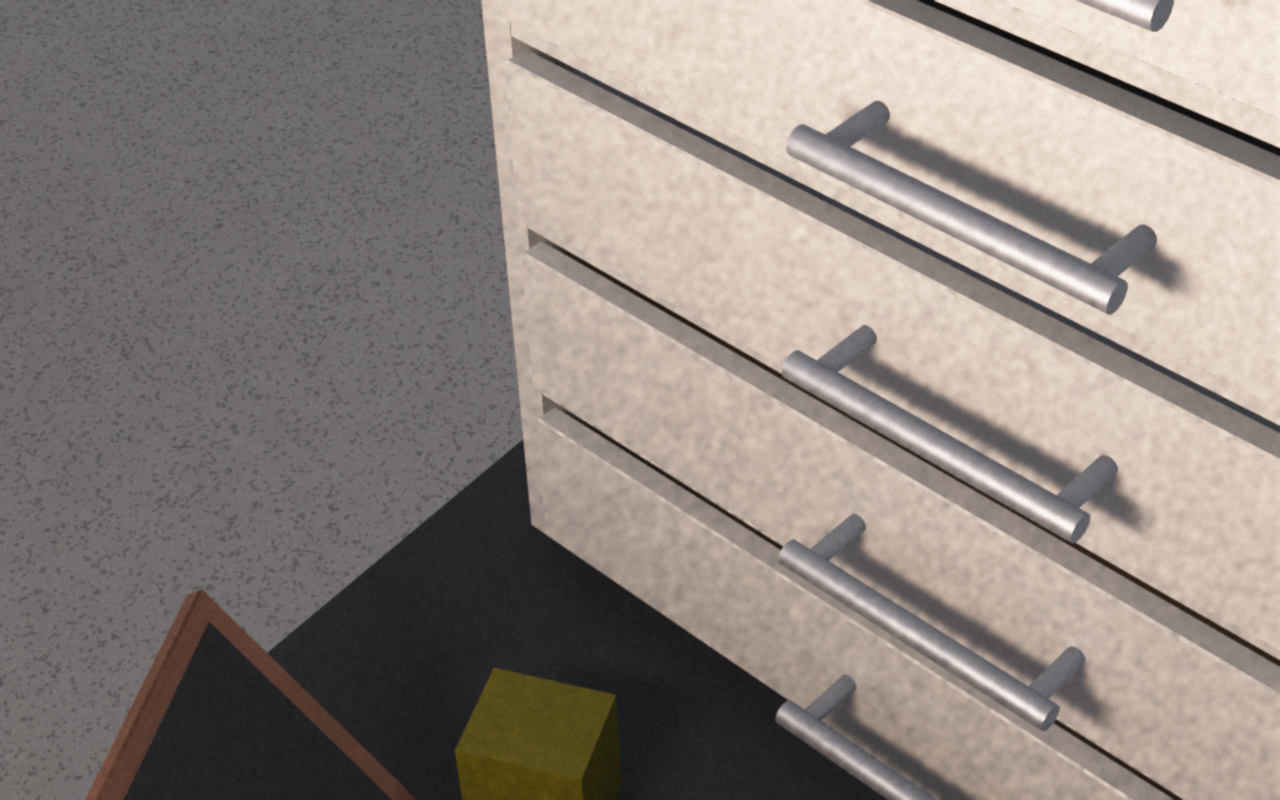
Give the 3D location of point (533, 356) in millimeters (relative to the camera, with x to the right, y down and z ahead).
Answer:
(-47, -19, 904)

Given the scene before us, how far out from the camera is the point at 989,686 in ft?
2.39

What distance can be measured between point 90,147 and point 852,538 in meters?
2.21

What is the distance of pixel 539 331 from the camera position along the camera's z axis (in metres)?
0.89

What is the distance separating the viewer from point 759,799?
884 mm

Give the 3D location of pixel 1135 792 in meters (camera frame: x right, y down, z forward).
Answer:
(0.184, 0.146, 0.767)

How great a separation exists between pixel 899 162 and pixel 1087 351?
0.09m

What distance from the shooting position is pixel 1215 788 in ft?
2.38

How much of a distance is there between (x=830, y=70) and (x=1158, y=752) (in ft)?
0.89

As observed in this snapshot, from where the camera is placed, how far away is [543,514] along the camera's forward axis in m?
1.00

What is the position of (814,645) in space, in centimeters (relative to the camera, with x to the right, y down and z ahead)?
(7.3, 10.3, 86.3)

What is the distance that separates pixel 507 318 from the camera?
98.47 inches

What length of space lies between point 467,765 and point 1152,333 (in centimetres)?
34.9

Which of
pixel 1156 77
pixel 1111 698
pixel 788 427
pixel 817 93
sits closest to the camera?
pixel 1156 77

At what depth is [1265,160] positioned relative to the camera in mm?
578

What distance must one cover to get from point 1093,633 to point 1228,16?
25.5cm

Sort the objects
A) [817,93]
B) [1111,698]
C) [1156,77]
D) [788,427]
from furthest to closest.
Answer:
[788,427] > [1111,698] > [817,93] > [1156,77]

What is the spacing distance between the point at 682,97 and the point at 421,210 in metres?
1.96

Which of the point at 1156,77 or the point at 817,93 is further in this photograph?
the point at 817,93

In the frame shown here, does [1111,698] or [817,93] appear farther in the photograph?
[1111,698]

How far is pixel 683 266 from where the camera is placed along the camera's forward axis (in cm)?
79.0

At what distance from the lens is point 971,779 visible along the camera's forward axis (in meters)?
0.83
